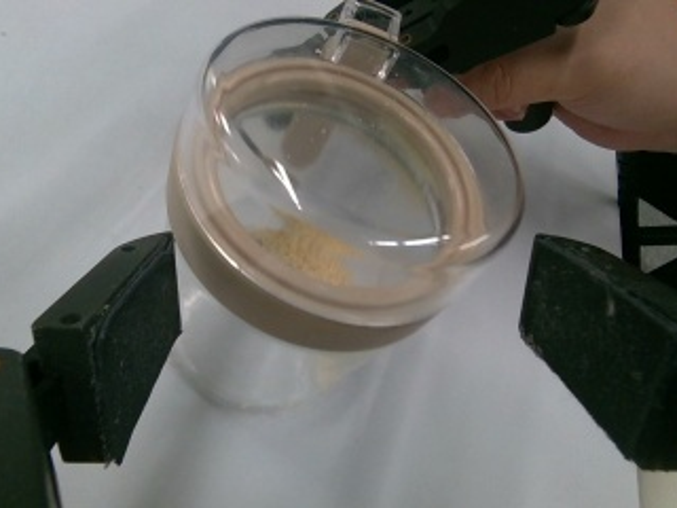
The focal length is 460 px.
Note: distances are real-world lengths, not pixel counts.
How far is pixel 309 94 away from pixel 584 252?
0.071m

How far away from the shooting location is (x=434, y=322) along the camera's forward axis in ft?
0.706

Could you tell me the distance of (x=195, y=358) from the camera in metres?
0.167

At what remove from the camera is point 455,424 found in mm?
193

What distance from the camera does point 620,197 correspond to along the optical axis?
31.8 centimetres

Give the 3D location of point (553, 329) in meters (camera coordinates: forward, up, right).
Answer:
(0.095, -0.015, 0.043)

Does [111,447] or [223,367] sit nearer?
[111,447]

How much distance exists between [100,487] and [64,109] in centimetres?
16.2

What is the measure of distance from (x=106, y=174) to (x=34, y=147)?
0.032 m

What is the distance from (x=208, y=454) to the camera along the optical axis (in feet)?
0.499

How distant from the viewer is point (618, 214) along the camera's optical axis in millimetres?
311

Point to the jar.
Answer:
(343, 191)

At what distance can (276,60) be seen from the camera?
0.364 feet

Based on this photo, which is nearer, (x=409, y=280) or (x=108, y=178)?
(x=409, y=280)

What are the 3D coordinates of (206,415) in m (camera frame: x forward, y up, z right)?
(0.158, -0.057, -0.047)

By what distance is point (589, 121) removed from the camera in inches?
8.40

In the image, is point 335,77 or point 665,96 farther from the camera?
point 665,96

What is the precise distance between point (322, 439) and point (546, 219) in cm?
19.4
